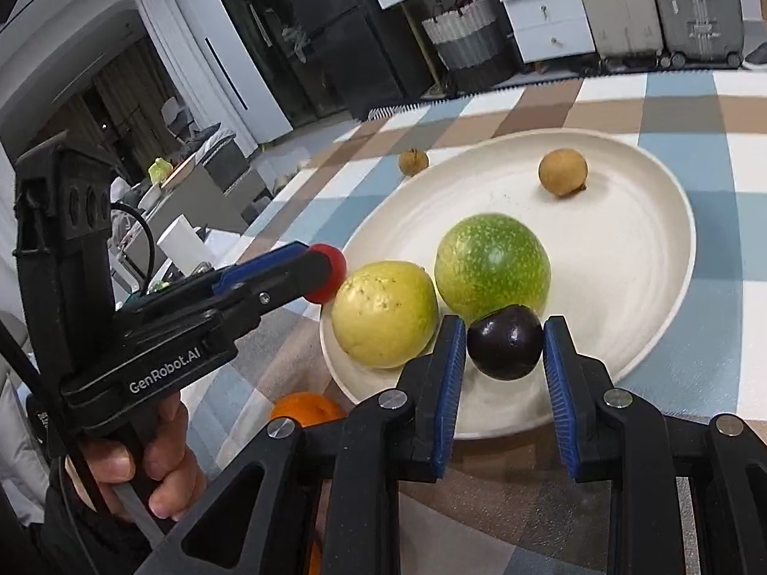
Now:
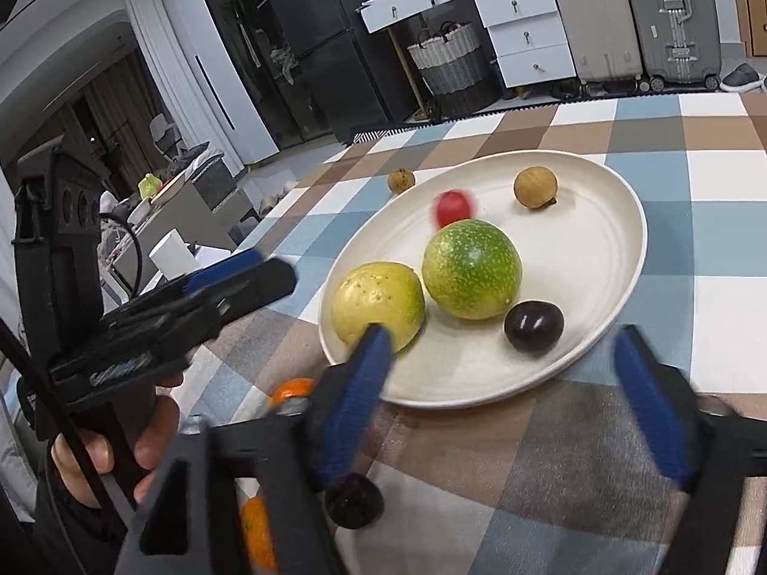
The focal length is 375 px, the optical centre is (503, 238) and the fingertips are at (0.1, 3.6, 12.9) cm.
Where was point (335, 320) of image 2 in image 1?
[337, 329]
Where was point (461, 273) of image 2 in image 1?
[480, 280]
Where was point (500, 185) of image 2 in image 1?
[522, 169]
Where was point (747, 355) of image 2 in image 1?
out of view
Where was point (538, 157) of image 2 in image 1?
[564, 137]
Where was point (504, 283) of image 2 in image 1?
[531, 291]
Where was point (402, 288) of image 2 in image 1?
[412, 293]
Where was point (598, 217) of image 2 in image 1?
[634, 208]
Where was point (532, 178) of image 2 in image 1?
[560, 162]
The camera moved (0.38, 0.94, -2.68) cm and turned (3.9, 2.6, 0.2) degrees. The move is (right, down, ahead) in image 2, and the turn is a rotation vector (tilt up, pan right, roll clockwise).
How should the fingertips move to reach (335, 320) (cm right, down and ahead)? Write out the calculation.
Same point in image 1: (337, 329)
Lens distortion: large, but it has little effect on this depth
Corrected for the turn = (337, 329) rotated by (-3.9, -2.6, -0.2) degrees = (313, 359)
Parallax in y = 359 − 320 = 39 px
Pixels from centre = 359 − 238 = 121 px
Depth = (focal length × move down − pixels from centre × move ahead) / parallax = (375 × 0.94 − 121 × (-2.68)) / 39 = (352.5 − (-324.28)) / 39 = 676.78 / 39 = 17.4 cm
Right of the camera ≈ -8.5 cm
Down from the camera ≈ 4.1 cm
Offset = (right, down, depth) − fingertips = (-8.5, 4.1, 17.4) − (0.1, 3.6, 12.9) = (-8.6, 0.5, 4.5) cm
Between the fingers? no
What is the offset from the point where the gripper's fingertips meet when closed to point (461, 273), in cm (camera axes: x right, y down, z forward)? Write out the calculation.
Same point in image 1: (480, 280)
Lens distortion: small
Corrected for the turn = (480, 280) rotated by (-3.9, -2.6, -0.2) degrees = (463, 306)
Parallax in y = 306 − 273 = 33 px
Pixels from centre = 306 − 238 = 68 px
Depth = (focal length × move down − pixels from centre × move ahead) / parallax = (375 × 0.94 − 68 × (-2.68)) / 33 = (352.5 − (-182.24)) / 33 = 534.74 / 33 = 16.2 cm
Right of the camera = (x − centre x) × depth / focal length = (461 − 503) × 16.2 / 375 = -1.8 cm
Down from the camera = (y − centre y) × depth / focal length = (273 − 238) × 16.2 / 375 = 1.5 cm
Offset = (right, down, depth) − fingertips = (-1.8, 1.5, 16.2) − (0.1, 3.6, 12.9) = (-1.9, -2.1, 3.3) cm
Between the fingers? no
